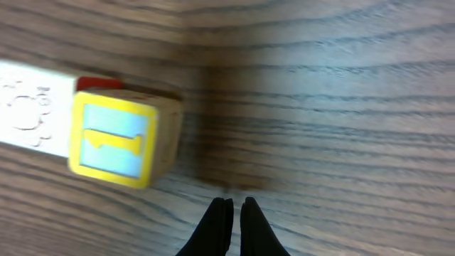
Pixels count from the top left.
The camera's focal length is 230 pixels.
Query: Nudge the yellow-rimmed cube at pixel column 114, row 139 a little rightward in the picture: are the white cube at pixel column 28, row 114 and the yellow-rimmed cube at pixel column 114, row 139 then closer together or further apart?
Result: further apart
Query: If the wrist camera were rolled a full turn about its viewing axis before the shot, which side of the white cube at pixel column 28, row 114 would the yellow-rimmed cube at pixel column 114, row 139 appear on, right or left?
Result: right
